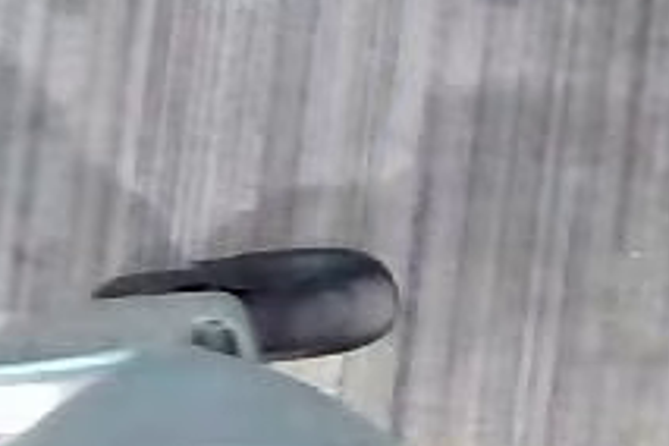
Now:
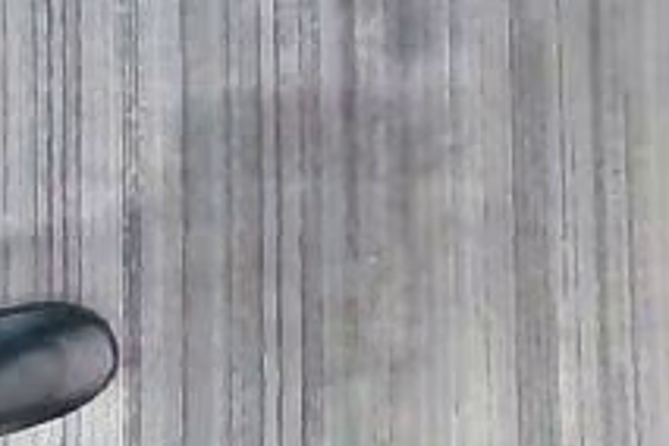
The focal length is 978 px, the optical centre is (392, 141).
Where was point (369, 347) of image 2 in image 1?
[623, 337]
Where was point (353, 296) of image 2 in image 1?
[614, 287]
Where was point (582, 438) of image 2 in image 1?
out of view
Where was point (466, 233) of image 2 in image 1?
out of view
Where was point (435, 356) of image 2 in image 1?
out of view
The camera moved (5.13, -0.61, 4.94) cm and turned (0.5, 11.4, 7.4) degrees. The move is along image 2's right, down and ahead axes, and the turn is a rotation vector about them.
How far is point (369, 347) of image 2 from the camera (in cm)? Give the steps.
In image 1: (623, 337)
Lens distortion: small
With the camera's turn undone = (623, 337) rotated by (-0.5, -11.4, -7.4) degrees = (448, 322)
Disparity in x = 448 - 369 = 79 px
Pixels from centre = 448 - 392 = 56 px
Depth = (focal length · move right - pixels from centre · move ahead) / disparity = (978 · 5.13 - 56 · 4.94) / 79 = (5017.14 - 276.64) / 79 = 4740.5 / 79 = 60.0 cm
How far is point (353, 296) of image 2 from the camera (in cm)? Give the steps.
In image 1: (614, 287)
Lens distortion: small
With the camera's turn undone = (614, 287) rotated by (-0.5, -11.4, -7.4) degrees = (433, 275)
Disparity in x = 433 - 353 = 80 px
Pixels from centre = 433 - 392 = 41 px
Depth = (focal length · move right - pixels from centre · move ahead) / disparity = (978 · 5.13 - 41 · 4.94) / 80 = (5017.14 - 202.54) / 80 = 4814.6 / 80 = 60.2 cm
